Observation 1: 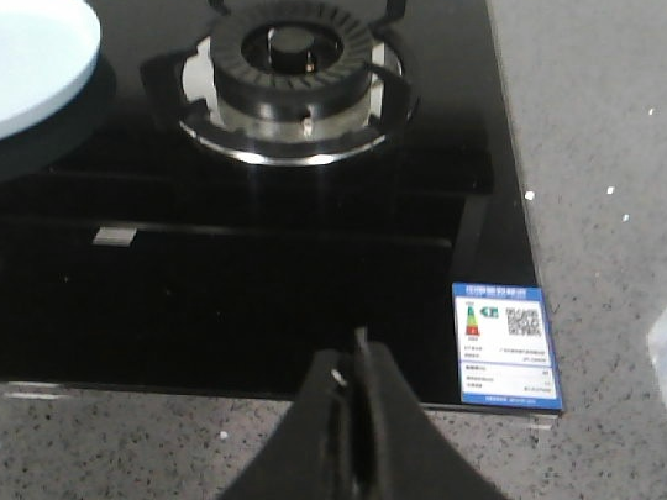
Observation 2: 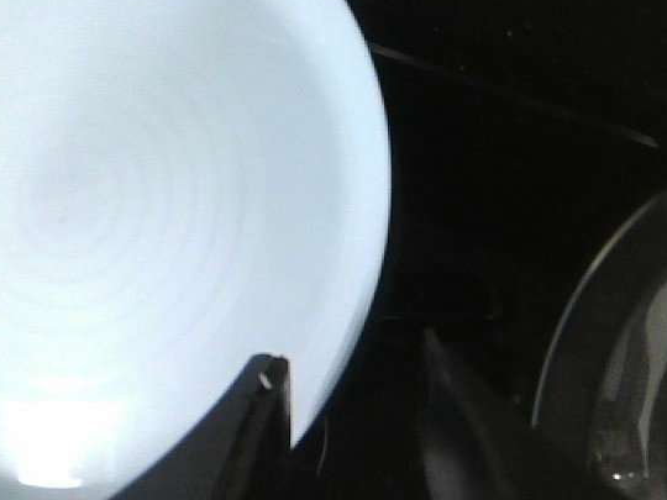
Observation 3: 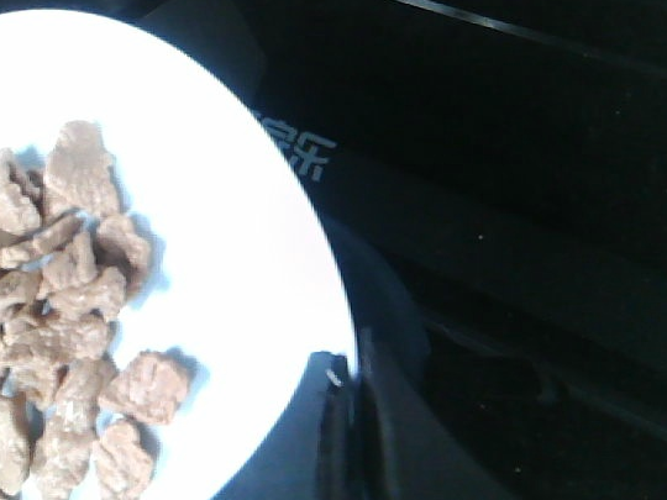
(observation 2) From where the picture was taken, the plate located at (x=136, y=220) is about 0.17 m away.
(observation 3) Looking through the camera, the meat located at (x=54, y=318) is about 0.14 m away.
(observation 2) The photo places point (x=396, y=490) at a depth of 0.16 m.
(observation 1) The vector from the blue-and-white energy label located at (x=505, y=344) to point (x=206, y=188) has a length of 0.19 m.
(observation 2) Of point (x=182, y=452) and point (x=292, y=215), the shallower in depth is point (x=182, y=452).
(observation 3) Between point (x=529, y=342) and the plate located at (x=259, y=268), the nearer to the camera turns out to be the plate located at (x=259, y=268).
